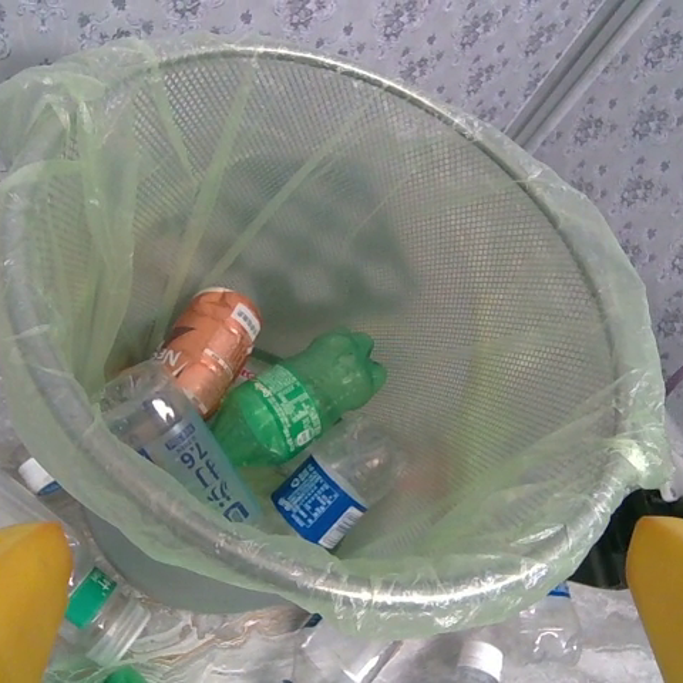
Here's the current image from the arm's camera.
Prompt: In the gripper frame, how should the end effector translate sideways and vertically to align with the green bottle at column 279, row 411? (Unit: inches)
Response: It's 1.7in left and 5.0in down.

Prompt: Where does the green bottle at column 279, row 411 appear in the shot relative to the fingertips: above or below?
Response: The green bottle at column 279, row 411 appears above the fingertips in the shot.

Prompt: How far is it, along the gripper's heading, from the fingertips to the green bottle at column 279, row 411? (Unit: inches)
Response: 9.5in.

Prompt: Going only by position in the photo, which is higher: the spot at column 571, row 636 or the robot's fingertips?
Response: In the photo, the robot's fingertips appear higher than the spot at column 571, row 636.

